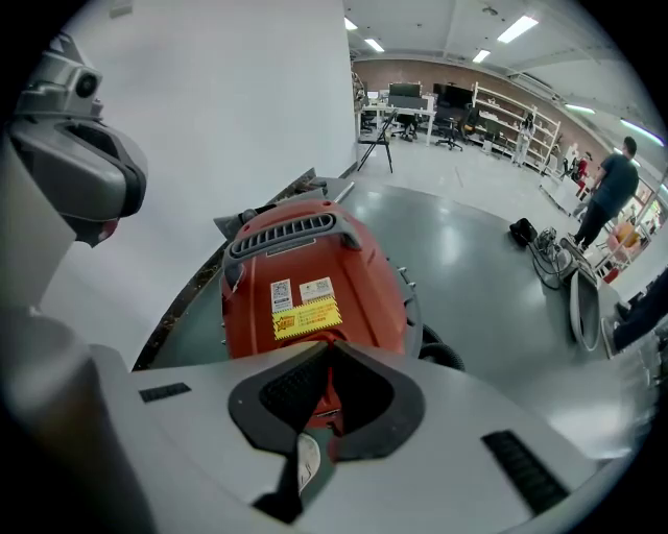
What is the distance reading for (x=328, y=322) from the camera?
0.423ft

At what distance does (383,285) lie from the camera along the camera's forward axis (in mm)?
150

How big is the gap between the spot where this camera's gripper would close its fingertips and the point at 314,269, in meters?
0.07

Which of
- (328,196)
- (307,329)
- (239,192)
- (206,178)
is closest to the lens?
(307,329)

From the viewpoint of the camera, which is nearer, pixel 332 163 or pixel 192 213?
pixel 192 213

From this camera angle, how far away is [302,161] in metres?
1.08

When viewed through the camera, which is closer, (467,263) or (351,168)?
(467,263)

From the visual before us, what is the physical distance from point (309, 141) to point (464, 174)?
2.39 meters

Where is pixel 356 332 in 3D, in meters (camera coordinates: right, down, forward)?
(0.019, 0.056, 0.123)

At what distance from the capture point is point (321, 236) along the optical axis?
0.14 metres

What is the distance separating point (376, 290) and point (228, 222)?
0.34m

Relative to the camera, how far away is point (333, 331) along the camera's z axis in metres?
0.12

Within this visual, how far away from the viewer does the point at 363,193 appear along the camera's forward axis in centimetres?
101.4

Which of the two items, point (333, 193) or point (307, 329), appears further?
point (333, 193)

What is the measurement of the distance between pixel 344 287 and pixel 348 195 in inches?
39.72

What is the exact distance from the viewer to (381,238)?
754 mm

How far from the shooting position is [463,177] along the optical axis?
5.698 feet

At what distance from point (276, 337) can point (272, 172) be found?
3.485 ft

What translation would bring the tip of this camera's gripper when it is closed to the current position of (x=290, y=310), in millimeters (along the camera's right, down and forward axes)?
(-32, -11, 31)

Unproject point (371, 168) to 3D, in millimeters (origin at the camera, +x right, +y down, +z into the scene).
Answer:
(537, -1359, 1995)

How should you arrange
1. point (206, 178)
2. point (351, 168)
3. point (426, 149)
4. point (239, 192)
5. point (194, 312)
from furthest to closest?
point (426, 149)
point (351, 168)
point (239, 192)
point (194, 312)
point (206, 178)

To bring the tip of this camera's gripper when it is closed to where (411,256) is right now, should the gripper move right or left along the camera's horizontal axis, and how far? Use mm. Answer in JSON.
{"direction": "right", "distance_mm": 365}

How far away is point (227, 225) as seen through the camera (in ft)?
1.02

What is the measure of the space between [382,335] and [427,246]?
71.8 cm

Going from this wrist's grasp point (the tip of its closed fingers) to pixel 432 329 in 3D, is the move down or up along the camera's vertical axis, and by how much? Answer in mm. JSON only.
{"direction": "down", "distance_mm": 179}

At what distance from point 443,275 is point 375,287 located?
0.62 meters

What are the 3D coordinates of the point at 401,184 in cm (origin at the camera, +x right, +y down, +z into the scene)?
(80.7, -95.0, 166.0)
